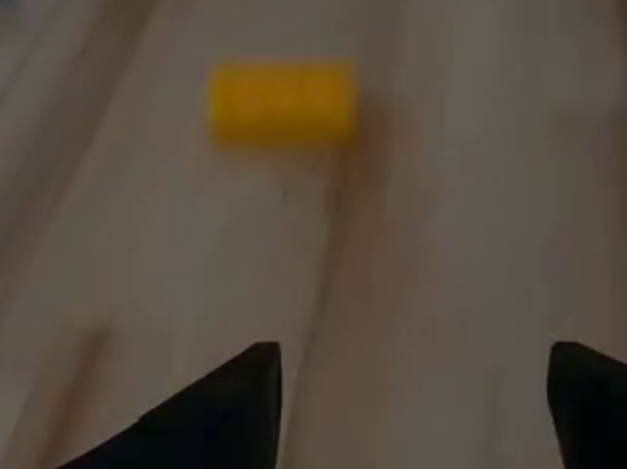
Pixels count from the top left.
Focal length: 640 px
[INFO] the yellow-orange block at pixel 278,102 measured width: 4 centimeters
[INFO] object length the yellow-orange block at pixel 278,102: 6 centimeters
